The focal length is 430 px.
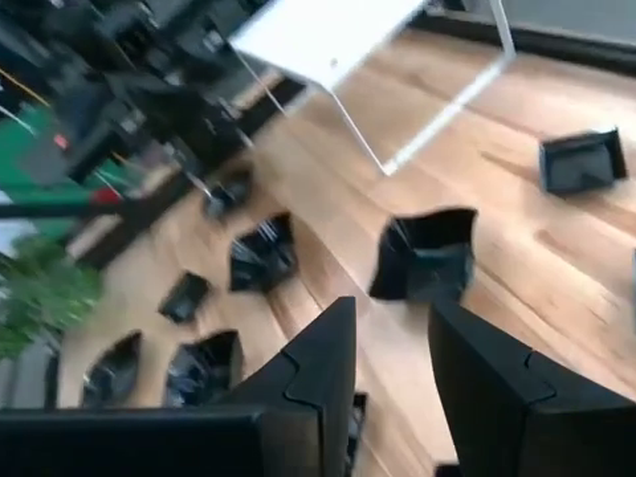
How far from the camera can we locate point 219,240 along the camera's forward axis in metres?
0.608

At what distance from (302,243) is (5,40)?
11.754ft

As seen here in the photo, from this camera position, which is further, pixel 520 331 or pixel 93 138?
pixel 93 138

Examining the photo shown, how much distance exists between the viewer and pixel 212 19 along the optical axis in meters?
0.553

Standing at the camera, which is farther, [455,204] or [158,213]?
[158,213]

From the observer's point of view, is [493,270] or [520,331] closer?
[520,331]

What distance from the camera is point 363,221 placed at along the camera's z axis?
1.523 ft

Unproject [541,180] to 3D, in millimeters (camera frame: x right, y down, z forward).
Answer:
(189, -49, 346)

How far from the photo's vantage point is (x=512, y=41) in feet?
1.575

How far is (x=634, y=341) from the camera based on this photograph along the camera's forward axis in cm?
25.4

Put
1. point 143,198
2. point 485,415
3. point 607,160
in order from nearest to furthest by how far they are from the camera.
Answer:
point 485,415 < point 607,160 < point 143,198

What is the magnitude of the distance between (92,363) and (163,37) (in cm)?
43.2

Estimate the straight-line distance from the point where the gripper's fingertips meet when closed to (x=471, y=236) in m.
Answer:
0.272

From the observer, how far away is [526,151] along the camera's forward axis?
0.393m

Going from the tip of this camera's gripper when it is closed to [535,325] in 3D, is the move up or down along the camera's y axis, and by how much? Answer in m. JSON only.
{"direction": "down", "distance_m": 0.044}

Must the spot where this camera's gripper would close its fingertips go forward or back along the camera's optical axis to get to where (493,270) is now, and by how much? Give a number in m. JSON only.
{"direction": "forward", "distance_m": 0.233}

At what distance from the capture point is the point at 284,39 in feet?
1.738

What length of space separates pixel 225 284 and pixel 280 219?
0.368 feet

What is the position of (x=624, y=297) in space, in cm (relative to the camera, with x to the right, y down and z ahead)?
(20.8, 4.0, 27.2)

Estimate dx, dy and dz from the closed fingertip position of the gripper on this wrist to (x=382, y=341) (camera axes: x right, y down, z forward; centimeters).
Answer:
(3.5, 6.9, 25.5)

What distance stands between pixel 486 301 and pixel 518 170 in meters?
0.138

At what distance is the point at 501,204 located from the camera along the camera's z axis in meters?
0.375

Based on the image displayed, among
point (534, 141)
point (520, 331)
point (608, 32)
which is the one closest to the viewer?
point (520, 331)

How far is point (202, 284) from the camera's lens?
545 millimetres

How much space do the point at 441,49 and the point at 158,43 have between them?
36.6cm

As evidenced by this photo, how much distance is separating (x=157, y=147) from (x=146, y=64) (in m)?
0.097

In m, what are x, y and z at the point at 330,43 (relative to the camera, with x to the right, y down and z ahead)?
(0.014, -0.203, 0.444)
